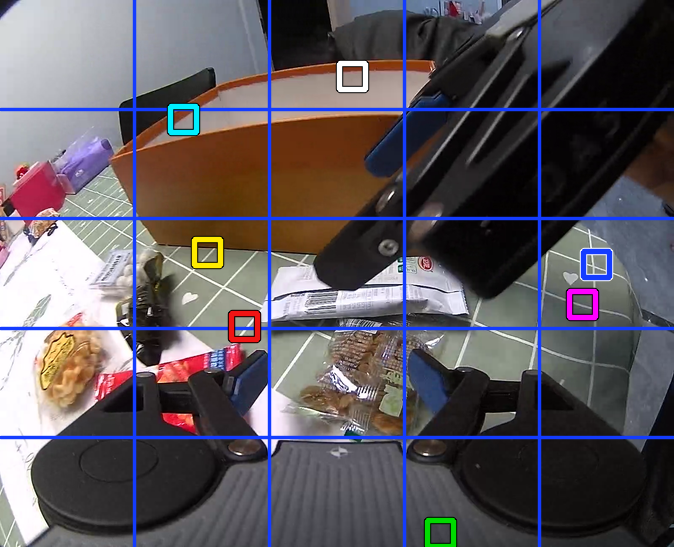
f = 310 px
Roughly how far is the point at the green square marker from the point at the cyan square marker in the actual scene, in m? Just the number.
0.425

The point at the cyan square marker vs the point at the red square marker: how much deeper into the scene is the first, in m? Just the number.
0.095

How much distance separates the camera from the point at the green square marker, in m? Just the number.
0.036

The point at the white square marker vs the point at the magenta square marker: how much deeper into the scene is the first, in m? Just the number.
0.133

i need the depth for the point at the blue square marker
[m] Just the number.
0.206

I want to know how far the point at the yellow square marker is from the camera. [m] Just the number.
0.287

